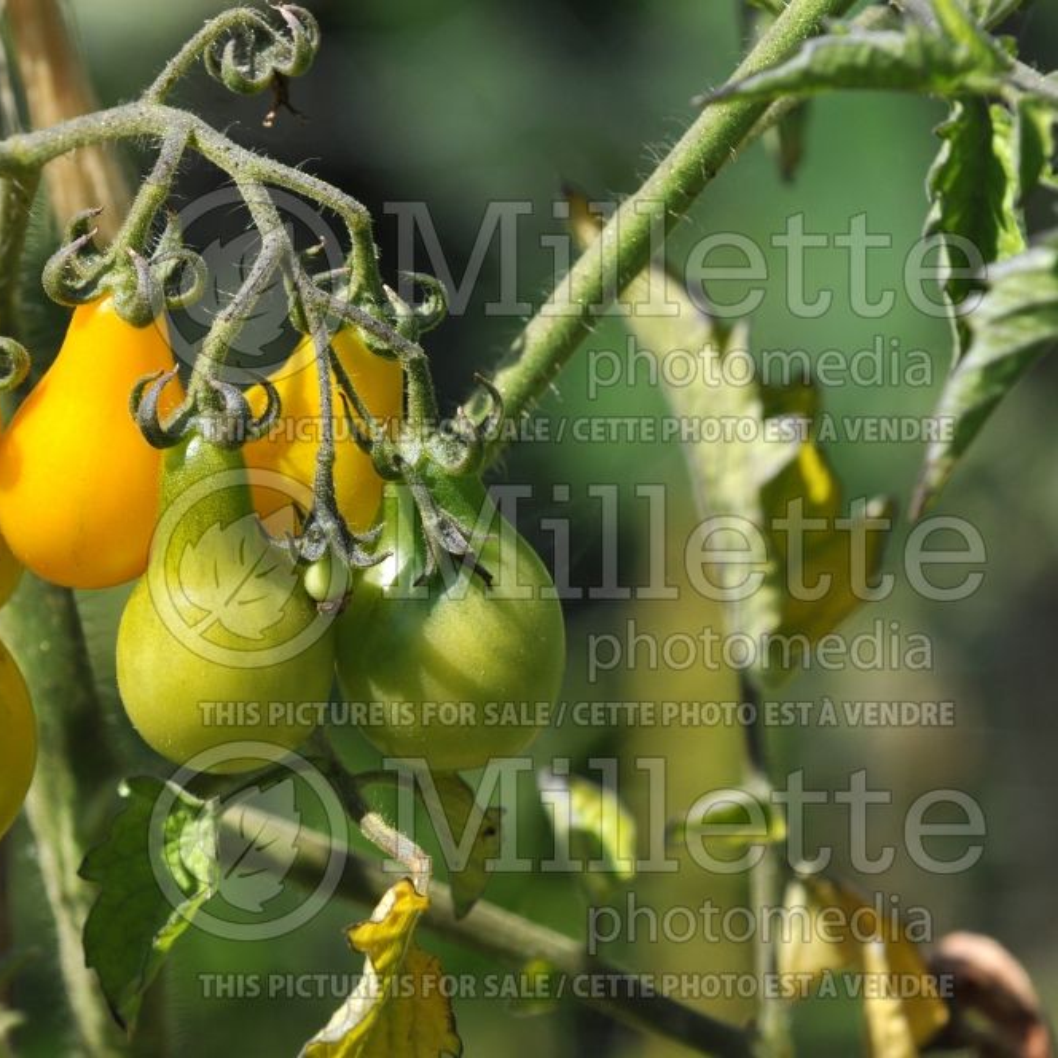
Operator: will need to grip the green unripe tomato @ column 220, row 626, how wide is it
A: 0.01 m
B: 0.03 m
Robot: B
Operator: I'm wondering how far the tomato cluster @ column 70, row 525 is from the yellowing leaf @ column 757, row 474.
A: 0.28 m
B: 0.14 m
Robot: B
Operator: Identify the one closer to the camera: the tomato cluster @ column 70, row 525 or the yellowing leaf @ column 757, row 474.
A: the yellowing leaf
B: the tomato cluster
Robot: B
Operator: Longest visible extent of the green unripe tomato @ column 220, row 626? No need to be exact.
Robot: 0.04 m.
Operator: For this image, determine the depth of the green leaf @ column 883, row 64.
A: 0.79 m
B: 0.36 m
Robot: B
